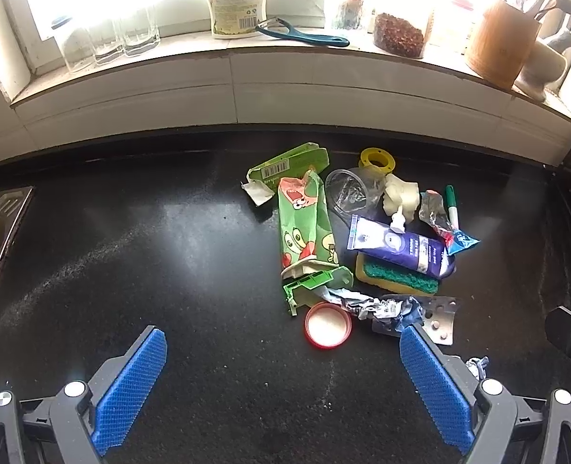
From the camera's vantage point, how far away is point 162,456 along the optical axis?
22.3 cm

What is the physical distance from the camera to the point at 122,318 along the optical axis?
30.6 centimetres

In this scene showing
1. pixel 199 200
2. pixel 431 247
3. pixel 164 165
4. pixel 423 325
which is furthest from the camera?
pixel 164 165

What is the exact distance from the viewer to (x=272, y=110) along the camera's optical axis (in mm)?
415

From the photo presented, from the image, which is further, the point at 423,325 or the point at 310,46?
the point at 310,46

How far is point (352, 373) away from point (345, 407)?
0.04 metres

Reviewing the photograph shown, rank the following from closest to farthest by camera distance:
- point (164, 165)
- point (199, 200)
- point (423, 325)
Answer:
point (423, 325)
point (199, 200)
point (164, 165)

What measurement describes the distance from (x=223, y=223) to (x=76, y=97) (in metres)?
0.34

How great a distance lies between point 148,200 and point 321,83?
11.98 inches

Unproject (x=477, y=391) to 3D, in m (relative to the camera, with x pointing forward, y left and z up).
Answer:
(0.062, -0.056, -0.045)

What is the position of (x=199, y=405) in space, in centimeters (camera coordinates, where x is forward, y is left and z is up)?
(25.9, 9.0, -18.1)

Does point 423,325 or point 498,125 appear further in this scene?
point 498,125

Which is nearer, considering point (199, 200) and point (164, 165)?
point (199, 200)

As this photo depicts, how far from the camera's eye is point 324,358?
0.952ft

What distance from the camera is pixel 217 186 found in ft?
1.37

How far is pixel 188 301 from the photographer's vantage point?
0.32 m

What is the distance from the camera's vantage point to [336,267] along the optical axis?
320 millimetres

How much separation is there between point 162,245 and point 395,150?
1.267 ft

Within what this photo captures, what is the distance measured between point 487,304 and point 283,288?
279mm

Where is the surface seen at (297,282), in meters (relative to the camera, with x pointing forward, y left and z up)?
(0.310, -0.013, -0.054)

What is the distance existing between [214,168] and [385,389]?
1.257ft

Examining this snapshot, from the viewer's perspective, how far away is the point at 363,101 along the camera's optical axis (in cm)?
39.2

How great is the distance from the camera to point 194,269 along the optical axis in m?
0.34
